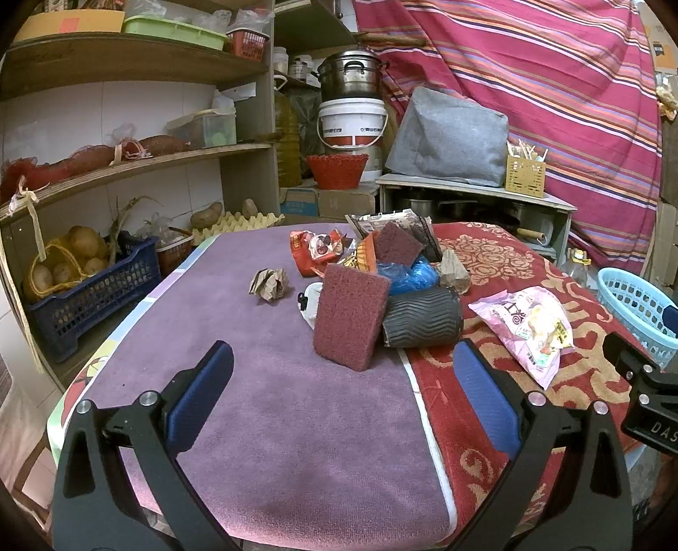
- Which one is more in the foreground, the crumpled paper ball seen at (268, 283) or the black ribbed cup seen at (422, 318)?
= black ribbed cup
- what's the real distance the pink packet seen at (530, 334) to the black ribbed cup seen at (422, 318)
Report lengths in cm. Leave out the unit.
= 10.8
- How far does the camera sit from the purple cloth seen at (255, 382) (cm)? Leave out the unit.
= 21.4
- How far back from the lens is the blue plastic bag seen at (409, 275) (cm)? Leave out the unit.
= 29.0
- How far from the camera would you say the pink packet seen at (530, 334) is (cm)? Leave out the unit.
= 19.4
- What's the distance to the surface at (219, 176) from the camera position (cm)? Leave out the unit.
= 93.6
- Say how far the surface at (385, 120) is from the crumpled paper ball seen at (268, 283). Report lengths in cm. Leave out the unit.
= 101.8
- I'd like to know which is nearer the camera: the surface at (539, 250) or the surface at (385, 120).
= surface at (539, 250)
